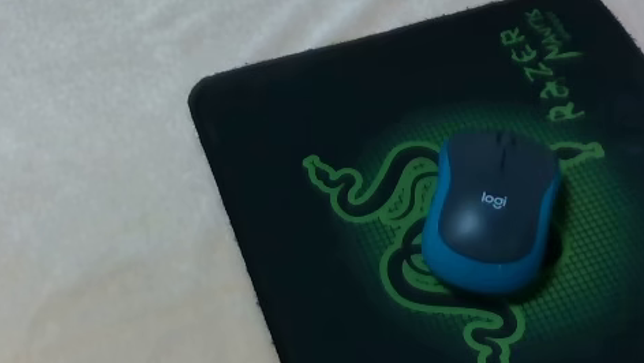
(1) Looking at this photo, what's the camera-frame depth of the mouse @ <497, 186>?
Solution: 37 centimeters.
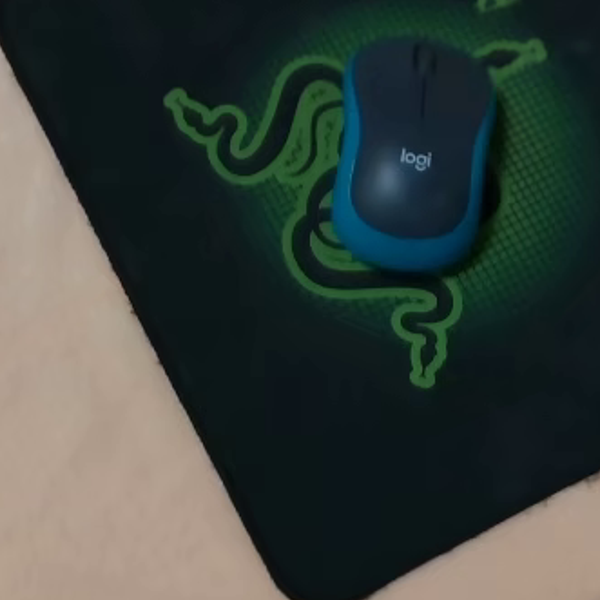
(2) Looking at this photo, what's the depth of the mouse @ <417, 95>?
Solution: 40 centimeters.
